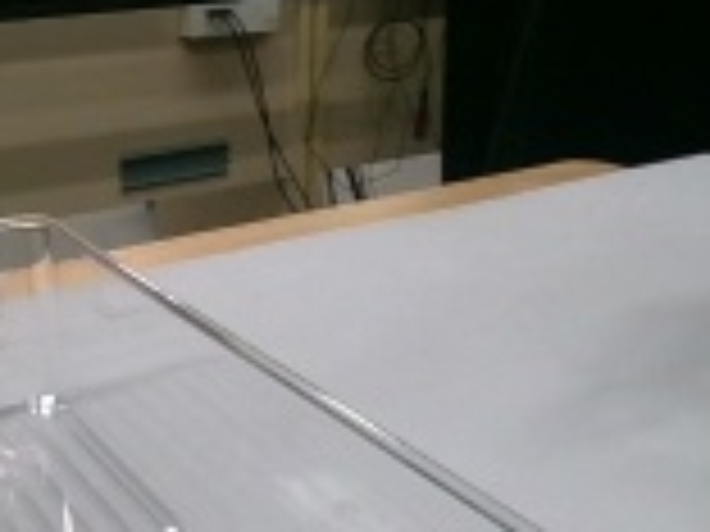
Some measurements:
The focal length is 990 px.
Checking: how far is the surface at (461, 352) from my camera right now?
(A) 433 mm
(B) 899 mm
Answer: A
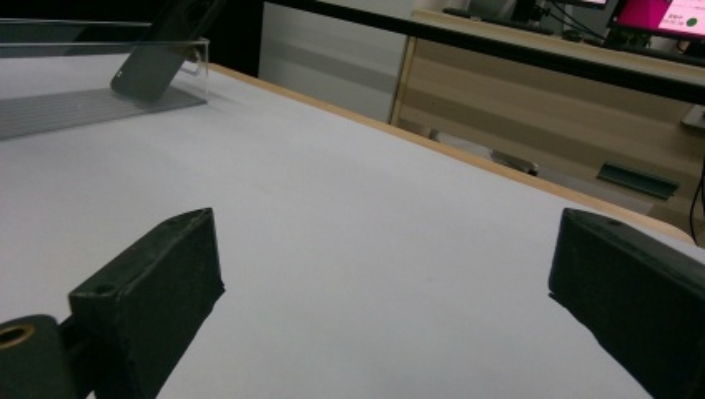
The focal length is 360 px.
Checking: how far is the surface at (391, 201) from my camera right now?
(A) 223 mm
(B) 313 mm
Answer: B
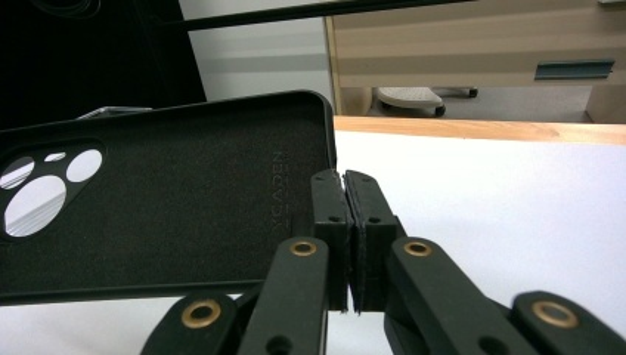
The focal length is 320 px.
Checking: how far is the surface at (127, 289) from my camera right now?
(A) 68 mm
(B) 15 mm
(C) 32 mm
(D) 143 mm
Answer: D
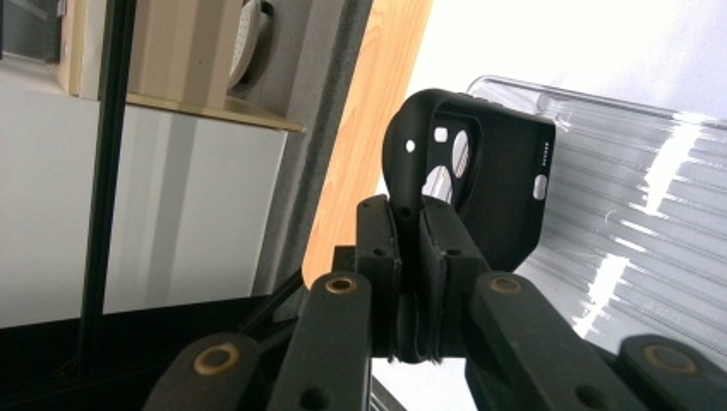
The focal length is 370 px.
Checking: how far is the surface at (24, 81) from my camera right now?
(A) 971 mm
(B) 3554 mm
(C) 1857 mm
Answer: A
